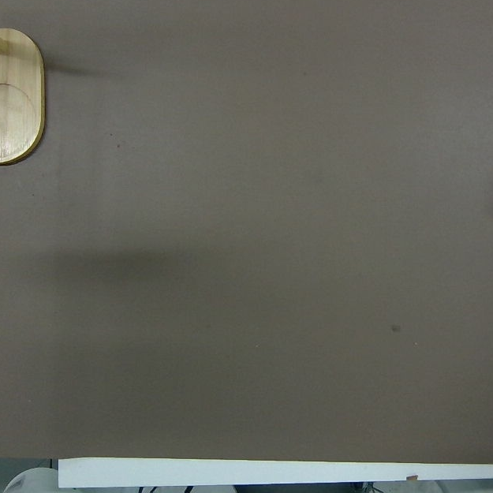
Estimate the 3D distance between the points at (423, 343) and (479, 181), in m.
0.270
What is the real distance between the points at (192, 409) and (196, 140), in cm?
42.1
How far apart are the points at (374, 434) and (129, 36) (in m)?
0.741
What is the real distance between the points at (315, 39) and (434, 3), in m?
0.206
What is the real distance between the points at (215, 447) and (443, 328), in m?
0.395
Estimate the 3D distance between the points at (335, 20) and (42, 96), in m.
0.484
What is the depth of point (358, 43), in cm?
87.7
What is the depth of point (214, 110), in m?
0.871
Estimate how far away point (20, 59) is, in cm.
85.3
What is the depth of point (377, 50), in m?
0.876
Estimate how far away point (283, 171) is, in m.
0.859
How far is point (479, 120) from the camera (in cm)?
86.8
